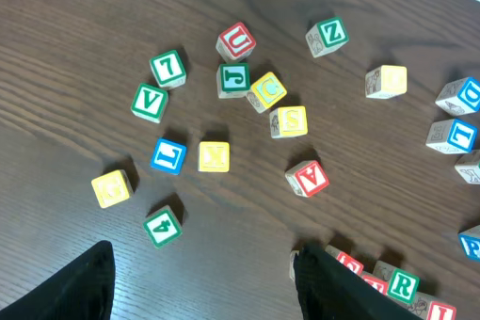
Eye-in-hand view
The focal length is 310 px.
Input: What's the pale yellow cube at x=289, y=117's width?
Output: Around 1.5 inches
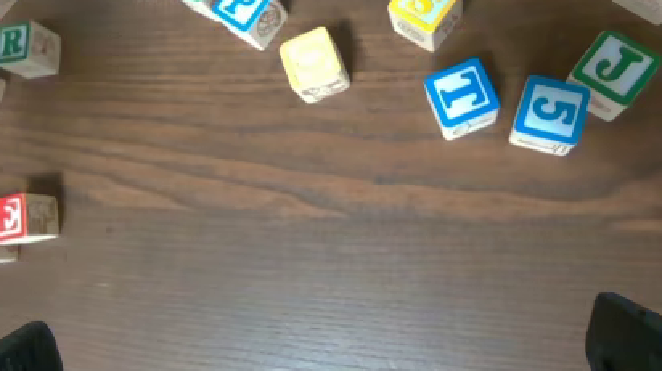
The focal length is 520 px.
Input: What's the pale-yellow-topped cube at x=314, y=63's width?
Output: Around 1.2 inches
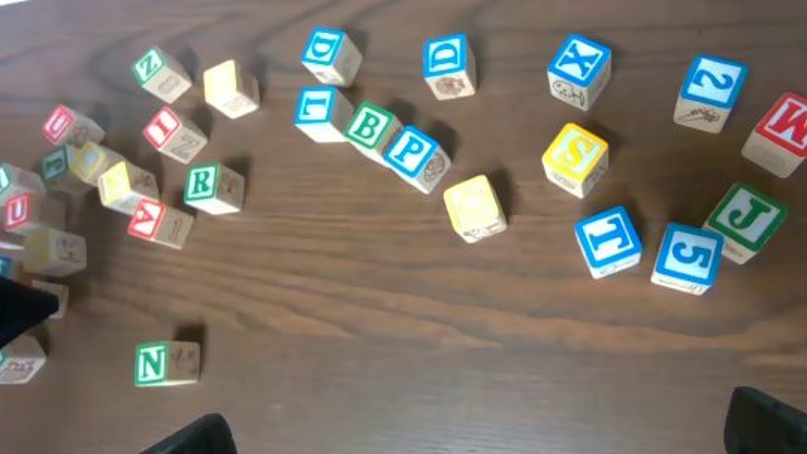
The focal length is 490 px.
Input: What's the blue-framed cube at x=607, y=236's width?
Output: Around 1.2 inches
